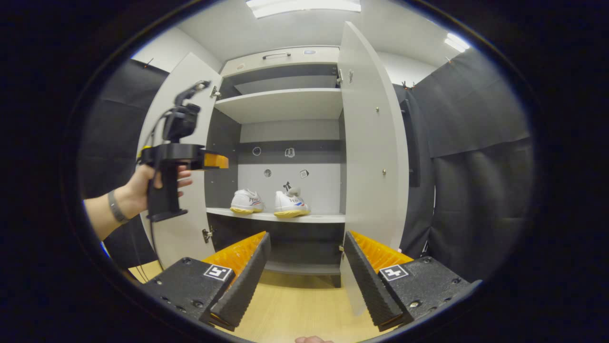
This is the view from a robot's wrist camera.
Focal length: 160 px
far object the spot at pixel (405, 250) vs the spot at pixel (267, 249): spot at pixel (405, 250)
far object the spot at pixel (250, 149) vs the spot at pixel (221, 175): spot at pixel (250, 149)
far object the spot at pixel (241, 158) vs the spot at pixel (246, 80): spot at pixel (241, 158)
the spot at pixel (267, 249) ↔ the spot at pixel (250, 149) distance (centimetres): 66.8
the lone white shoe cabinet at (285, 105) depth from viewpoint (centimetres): 53.1
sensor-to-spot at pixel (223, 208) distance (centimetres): 51.0
